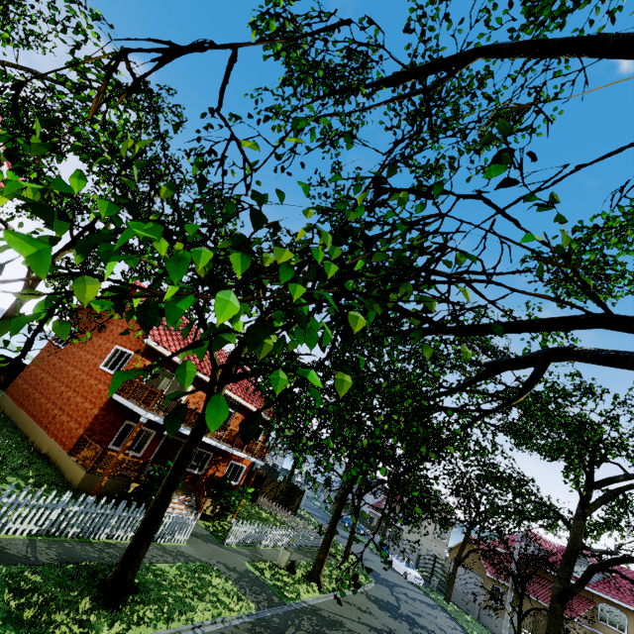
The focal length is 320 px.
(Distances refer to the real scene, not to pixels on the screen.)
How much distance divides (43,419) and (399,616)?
74.3 feet

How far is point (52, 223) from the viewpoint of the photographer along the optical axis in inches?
43.4

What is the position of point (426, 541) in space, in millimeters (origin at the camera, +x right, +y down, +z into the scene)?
(16651, 34130, 48219)

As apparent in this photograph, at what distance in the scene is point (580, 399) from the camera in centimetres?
1204

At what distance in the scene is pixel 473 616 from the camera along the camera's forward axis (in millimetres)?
28391

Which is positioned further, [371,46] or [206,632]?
[206,632]

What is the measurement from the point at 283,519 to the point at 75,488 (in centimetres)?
1835

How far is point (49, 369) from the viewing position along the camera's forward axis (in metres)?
18.9

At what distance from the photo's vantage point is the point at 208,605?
394 inches

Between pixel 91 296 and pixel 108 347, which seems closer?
pixel 91 296

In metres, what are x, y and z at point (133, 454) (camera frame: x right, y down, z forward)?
(-9.62, 7.18, 16.59)

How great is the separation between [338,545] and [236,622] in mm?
22438

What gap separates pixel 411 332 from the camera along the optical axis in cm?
237

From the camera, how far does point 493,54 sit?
15.3 ft

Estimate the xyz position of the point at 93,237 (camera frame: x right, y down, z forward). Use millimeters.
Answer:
(-853, -305, 1211)

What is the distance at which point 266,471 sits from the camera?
5478cm

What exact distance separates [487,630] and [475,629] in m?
3.51

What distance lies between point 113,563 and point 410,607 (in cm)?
2129

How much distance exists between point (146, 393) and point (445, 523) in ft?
55.2

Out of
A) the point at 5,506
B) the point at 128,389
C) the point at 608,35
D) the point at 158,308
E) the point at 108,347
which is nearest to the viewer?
the point at 158,308

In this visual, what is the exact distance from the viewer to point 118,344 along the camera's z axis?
1752cm

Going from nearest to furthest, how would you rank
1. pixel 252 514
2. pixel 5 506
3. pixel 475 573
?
pixel 5 506 < pixel 252 514 < pixel 475 573
